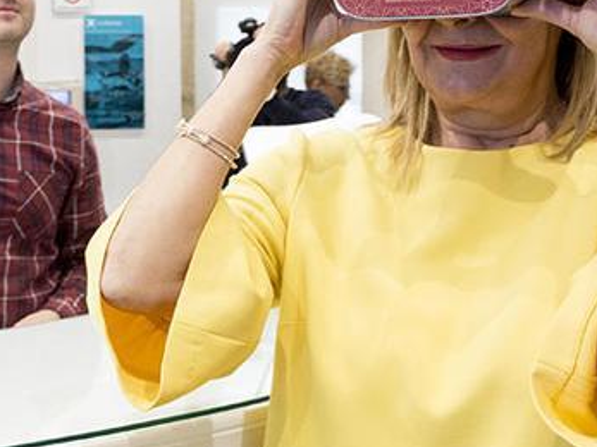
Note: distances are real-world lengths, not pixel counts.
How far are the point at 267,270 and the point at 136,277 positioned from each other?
0.14 m

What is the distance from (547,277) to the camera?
1170mm

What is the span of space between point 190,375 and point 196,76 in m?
4.42

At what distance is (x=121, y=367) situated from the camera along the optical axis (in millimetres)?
1238

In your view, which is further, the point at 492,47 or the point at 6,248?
the point at 6,248

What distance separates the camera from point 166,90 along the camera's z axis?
16.4 feet

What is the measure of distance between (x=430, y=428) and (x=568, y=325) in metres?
0.16

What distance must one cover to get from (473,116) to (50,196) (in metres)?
1.54

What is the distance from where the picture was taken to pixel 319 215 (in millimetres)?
1252

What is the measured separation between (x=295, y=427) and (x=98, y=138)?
3.77 metres

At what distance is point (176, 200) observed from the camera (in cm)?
118

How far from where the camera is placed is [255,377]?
5.09 ft

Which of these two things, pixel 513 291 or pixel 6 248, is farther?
pixel 6 248

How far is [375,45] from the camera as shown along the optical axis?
3493mm

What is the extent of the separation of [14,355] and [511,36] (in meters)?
0.91

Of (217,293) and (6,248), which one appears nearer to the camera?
(217,293)

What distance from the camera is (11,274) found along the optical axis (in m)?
2.56

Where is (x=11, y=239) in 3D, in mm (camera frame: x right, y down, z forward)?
(-602, 35, 2570)

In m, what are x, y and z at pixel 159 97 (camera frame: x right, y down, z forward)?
(-0.56, -0.51, 4.98)

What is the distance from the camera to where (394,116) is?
51.6 inches

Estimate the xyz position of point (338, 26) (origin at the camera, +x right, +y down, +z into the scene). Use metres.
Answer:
(0.04, -0.19, 1.24)
